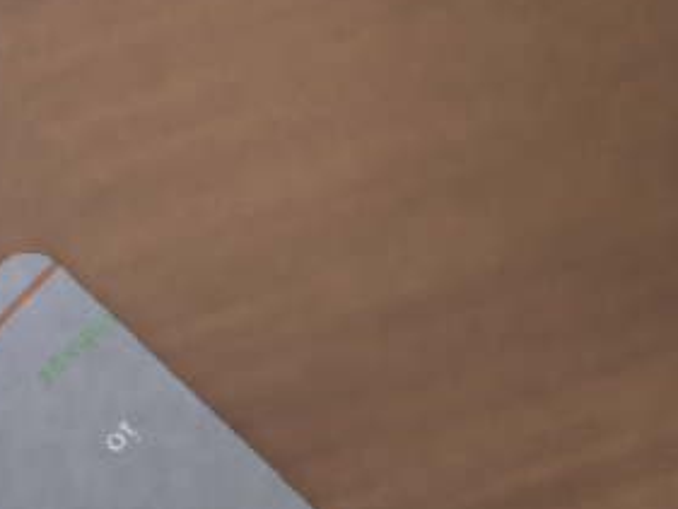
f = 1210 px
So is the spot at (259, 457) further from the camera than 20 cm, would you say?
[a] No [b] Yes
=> [a]
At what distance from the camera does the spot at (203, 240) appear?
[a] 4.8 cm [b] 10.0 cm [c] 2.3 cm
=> [b]
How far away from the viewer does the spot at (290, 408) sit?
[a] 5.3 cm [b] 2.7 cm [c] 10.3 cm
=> [c]
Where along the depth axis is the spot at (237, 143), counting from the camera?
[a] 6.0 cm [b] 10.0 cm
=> [b]
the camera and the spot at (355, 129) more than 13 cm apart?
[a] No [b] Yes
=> [a]
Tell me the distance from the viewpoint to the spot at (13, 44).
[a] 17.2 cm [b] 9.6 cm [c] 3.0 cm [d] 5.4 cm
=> [b]
